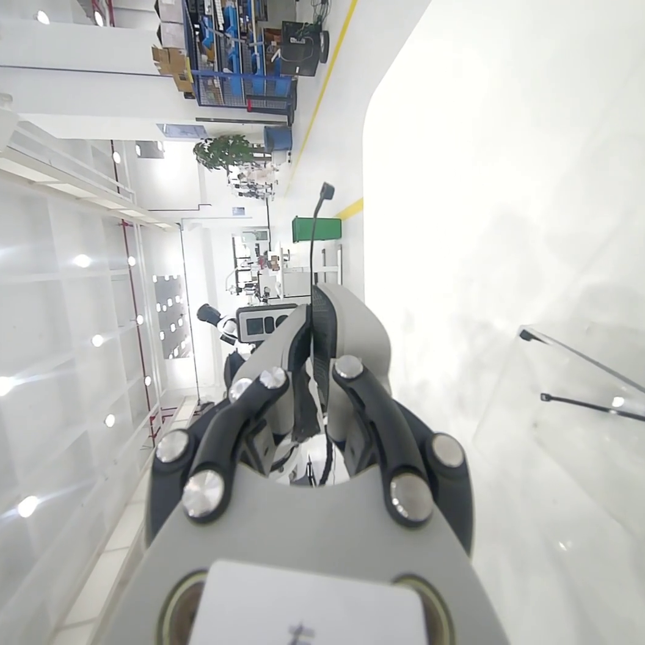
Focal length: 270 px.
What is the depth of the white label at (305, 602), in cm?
4.4
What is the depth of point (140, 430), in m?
5.786
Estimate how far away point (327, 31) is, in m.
2.604
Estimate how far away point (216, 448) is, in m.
0.067
